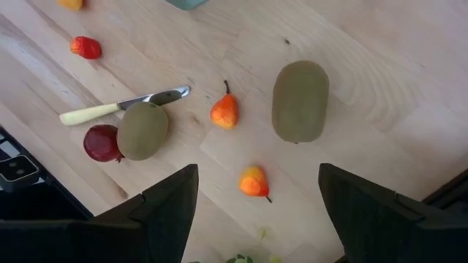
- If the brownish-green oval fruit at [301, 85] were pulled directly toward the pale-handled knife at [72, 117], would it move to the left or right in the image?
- left
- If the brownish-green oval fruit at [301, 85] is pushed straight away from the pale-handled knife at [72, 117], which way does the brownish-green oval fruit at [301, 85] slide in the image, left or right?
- right
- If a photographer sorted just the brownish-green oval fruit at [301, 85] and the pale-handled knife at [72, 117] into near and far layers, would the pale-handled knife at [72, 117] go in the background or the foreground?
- the background
